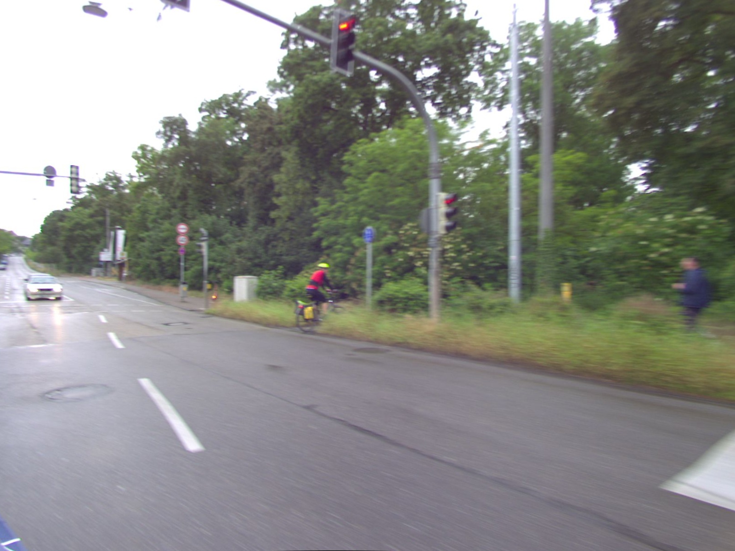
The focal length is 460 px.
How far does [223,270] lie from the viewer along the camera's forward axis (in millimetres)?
30408

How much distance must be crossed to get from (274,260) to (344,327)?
63.0 ft

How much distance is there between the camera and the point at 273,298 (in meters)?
16.1

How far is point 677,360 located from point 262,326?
10.3 meters

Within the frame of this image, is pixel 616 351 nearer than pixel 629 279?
Yes

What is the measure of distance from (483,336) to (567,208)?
37.3ft

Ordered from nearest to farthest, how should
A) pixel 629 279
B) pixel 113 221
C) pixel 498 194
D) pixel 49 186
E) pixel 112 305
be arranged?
1. pixel 629 279
2. pixel 498 194
3. pixel 49 186
4. pixel 112 305
5. pixel 113 221

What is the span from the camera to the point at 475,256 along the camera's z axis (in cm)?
1720

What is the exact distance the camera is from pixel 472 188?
1684 centimetres

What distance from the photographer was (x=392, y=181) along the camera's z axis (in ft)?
67.1

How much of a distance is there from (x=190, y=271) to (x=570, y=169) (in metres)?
28.6

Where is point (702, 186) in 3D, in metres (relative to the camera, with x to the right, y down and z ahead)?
(10.44, -2.70, 15.05)

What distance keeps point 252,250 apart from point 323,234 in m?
10.1

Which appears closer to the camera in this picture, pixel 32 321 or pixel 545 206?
pixel 32 321

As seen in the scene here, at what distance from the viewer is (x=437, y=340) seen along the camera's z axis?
29.9 ft

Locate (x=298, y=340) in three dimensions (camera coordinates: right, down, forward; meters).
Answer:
(-1.52, 1.37, 9.90)

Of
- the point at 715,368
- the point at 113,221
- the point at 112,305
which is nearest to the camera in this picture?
the point at 715,368

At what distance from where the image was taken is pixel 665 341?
6330 millimetres

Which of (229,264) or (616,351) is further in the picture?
(229,264)

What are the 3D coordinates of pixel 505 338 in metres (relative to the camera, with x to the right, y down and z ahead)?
(2.33, 1.05, 7.98)

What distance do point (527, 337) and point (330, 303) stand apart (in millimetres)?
6315

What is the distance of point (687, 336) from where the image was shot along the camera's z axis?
6.20 meters

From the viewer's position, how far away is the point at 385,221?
63.4ft
